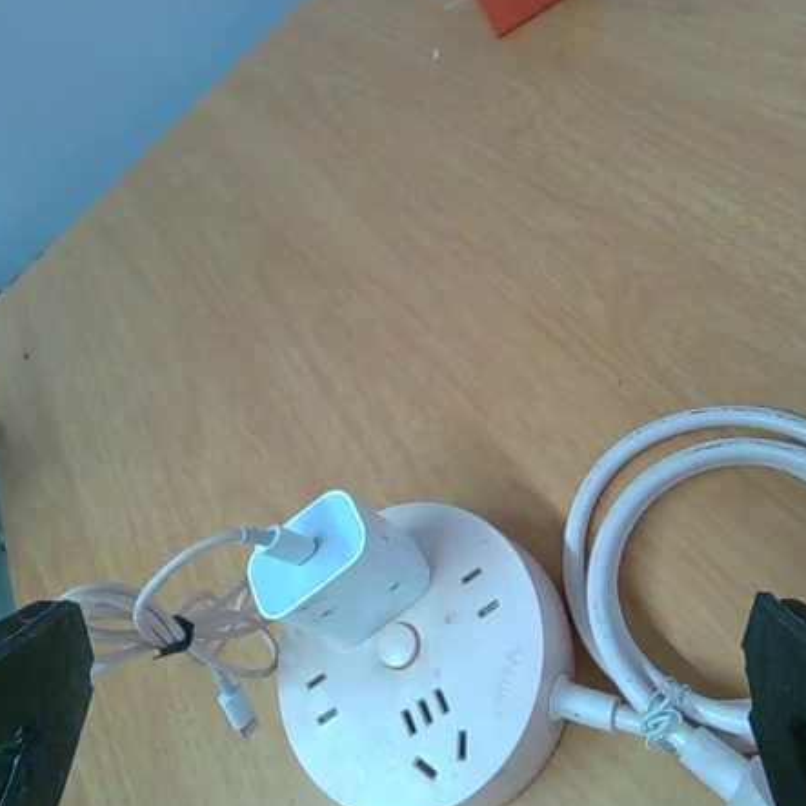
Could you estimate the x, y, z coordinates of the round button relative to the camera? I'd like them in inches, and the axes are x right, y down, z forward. (-0.1, 3.2, 9.2)
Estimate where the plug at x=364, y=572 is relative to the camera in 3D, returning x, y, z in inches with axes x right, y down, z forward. (-0.5, 2.2, 8.4)
